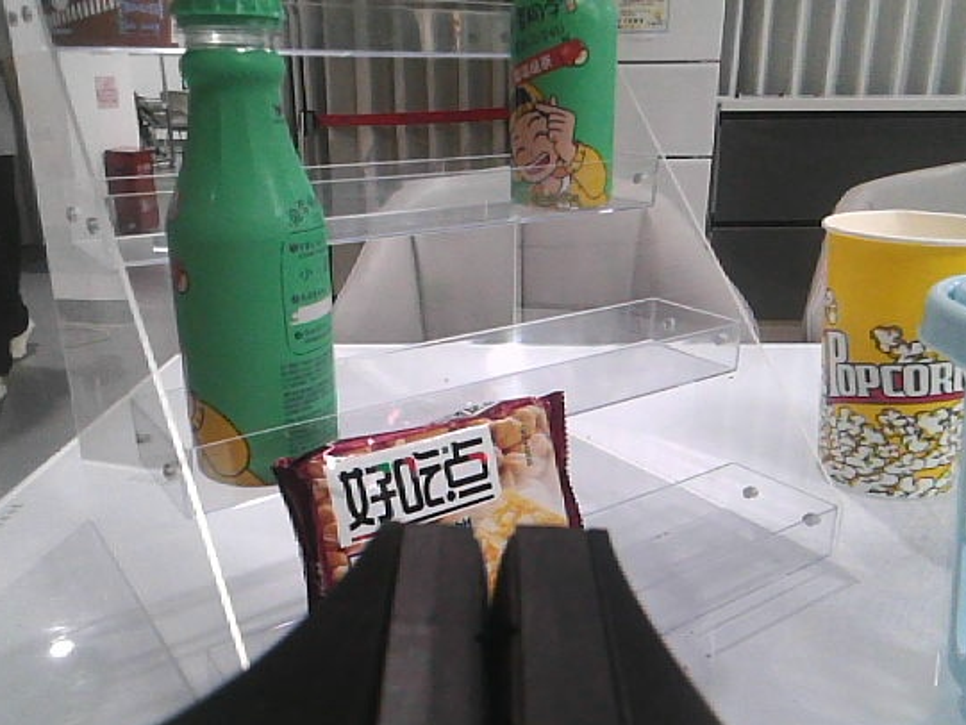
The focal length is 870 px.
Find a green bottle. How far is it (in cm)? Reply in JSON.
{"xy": [252, 250], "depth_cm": 35.3}
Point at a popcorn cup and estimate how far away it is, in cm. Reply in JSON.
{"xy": [895, 358], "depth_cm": 56.0}
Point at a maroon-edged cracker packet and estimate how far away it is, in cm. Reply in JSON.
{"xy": [431, 502], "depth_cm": 37.3}
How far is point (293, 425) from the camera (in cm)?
37.8
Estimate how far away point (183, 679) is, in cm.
42.0
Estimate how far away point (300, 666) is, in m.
0.08
